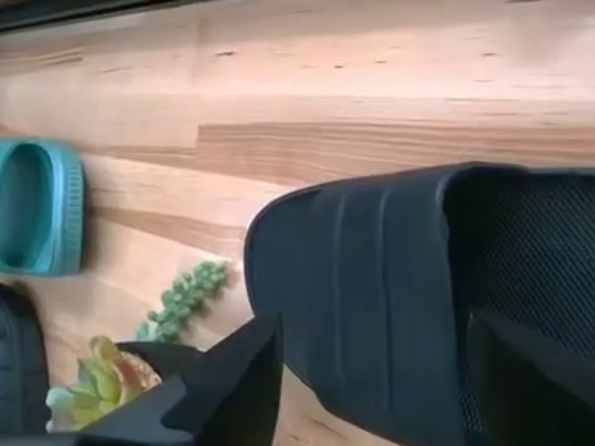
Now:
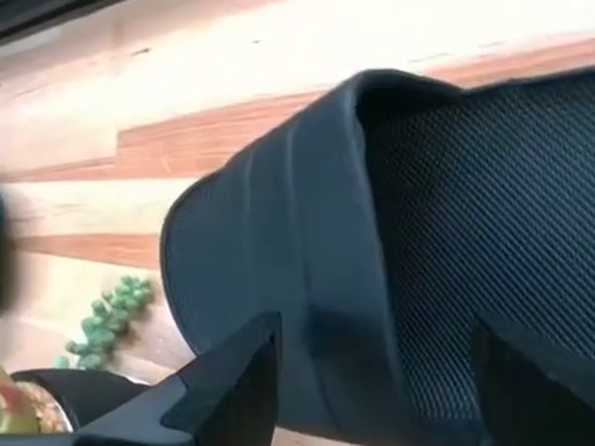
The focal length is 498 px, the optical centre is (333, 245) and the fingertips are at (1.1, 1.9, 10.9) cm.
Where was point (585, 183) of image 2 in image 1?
out of view
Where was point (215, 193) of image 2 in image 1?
[303, 218]
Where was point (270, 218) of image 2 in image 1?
[359, 269]
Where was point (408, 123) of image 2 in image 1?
[481, 190]
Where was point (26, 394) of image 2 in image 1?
[132, 366]
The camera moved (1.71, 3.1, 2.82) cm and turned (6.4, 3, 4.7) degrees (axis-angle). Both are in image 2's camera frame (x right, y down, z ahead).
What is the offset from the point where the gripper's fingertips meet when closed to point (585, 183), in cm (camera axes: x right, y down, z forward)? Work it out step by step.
Match in image 1: out of view, so can't triangulate
Depth by eye ≈ 12.0 cm
Right of the camera = (x − centre x) × depth ÷ focal length = (585 − 333) × 12.0 ÷ 498 = 6.1 cm
Down from the camera = (y − centre y) × depth ÷ focal length = (183 − 245) × 12.0 ÷ 498 = -1.5 cm
Offset = (right, down, depth) − fingertips = (6.1, -1.5, 12.0) − (1.1, 1.9, 10.9) = (5.0, -3.4, 1.1) cm
Between the fingers? no
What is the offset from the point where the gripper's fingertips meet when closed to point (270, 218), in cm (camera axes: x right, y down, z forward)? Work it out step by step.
Match in image 1: (359, 269)
Lens distortion: small
Corrected for the turn = (359, 269) rotated by (-6.4, -3, -4.7) degrees = (337, 324)
Parallax in y = 324 − 218 = 106 px
Pixels from centre = 324 − 245 = 79 px
Depth = (focal length × move down − pixels from centre × move ahead) ÷ parallax = (498 × 3.1 − 79 × 2.82) ÷ 106 = (1543.8 − 222.78) ÷ 106 = 1321.02 ÷ 106 = 12.5 cm
Right of the camera = (x − centre x) × depth ÷ focal length = (270 − 333) × 12.5 ÷ 498 = -1.6 cm
Down from the camera = (y − centre y) × depth ÷ focal length = (218 − 245) × 12.5 ÷ 498 = -0.7 cm
Offset = (right, down, depth) − fingertips = (-1.6, -0.7, 12.5) − (1.1, 1.9, 10.9) = (-2.7, -2.6, 1.6) cm
Between the fingers? no
